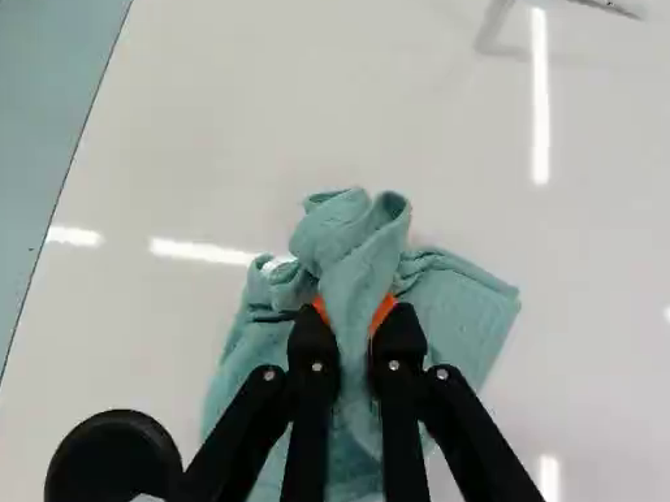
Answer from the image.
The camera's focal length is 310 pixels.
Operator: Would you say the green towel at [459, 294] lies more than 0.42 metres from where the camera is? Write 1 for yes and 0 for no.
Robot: 0
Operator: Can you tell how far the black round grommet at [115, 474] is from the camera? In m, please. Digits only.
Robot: 0.20
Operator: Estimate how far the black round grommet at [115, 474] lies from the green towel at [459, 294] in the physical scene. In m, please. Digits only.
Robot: 0.24
